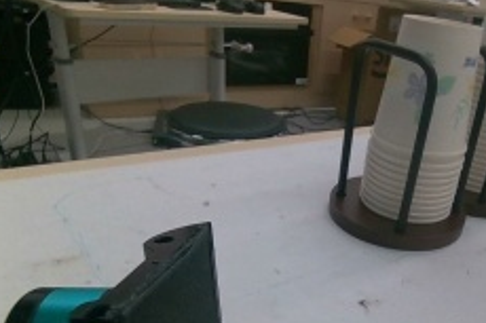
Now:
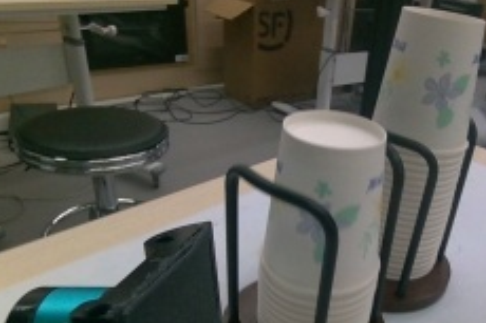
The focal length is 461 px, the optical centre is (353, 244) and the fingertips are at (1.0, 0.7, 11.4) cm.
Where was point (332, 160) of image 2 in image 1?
[438, 34]
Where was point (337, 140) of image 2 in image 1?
[444, 21]
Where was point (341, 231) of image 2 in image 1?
[438, 95]
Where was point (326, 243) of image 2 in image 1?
[424, 103]
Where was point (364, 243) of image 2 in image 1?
[456, 115]
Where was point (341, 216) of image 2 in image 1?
[440, 84]
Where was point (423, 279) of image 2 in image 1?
out of view
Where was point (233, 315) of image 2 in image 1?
[340, 190]
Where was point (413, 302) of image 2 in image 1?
out of view
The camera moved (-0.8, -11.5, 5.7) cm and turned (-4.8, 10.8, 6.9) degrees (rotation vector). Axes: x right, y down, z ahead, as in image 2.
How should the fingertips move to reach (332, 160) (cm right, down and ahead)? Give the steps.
Same point in image 1: (438, 34)
Lens distortion: small
With the camera's turn undone = (438, 34) rotated by (4.8, -10.8, -6.9) degrees = (323, -16)
Parallax in y = -16 - 160 = -176 px
Pixels from centre = -16 - 244 = -260 px
Depth = (focal length × move down - pixels from centre × move ahead) / parallax = (461 × (-11.5) - (-260) × 5.7) / (-176) = (-5301.5 - (-1482)) / (-176) = -3819.5 / (-176) = 21.7 cm
Right of the camera = (x - centre x) × depth / focal length = (332 - 353) × 21.7 / 461 = -1.0 cm
Down from the camera = (y - centre y) × depth / focal length = (160 - 244) × 21.7 / 461 = -4.0 cm
From the fingertips = (right, down, depth) - fingertips = (-1.0, -4.0, 21.7) - (1.0, 0.7, 11.4) = (-2.0, -4.7, 10.3) cm
Between the fingers? no
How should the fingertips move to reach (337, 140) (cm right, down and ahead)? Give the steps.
Same point in image 1: (444, 21)
Lens distortion: small
With the camera's turn undone = (444, 21) rotated by (4.8, -10.8, -6.9) degrees = (328, -30)
Parallax in y = -30 - 140 = -170 px
Pixels from centre = -30 - 244 = -274 px
Depth = (focal length × move down - pixels from centre × move ahead) / parallax = (461 × (-11.5) - (-274) × 5.7) / (-170) = (-5301.5 - (-1561.8)) / (-170) = -3739.7 / (-170) = 22.0 cm
Right of the camera = (x - centre x) × depth / focal length = (337 - 353) × 22.0 / 461 = -0.8 cm
Down from the camera = (y - centre y) × depth / focal length = (140 - 244) × 22.0 / 461 = -5.0 cm
From the fingertips = (right, down, depth) - fingertips = (-0.8, -5.0, 22.0) - (1.0, 0.7, 11.4) = (-1.8, -5.7, 10.6) cm
Between the fingers? no
